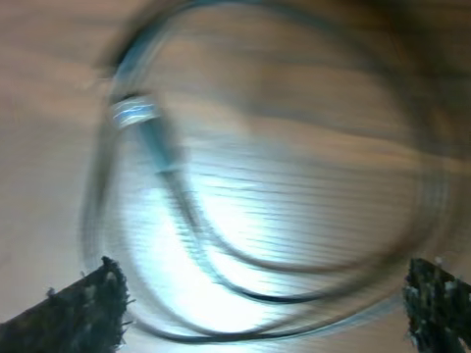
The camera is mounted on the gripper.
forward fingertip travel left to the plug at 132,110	3.5 in
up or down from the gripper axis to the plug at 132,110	up
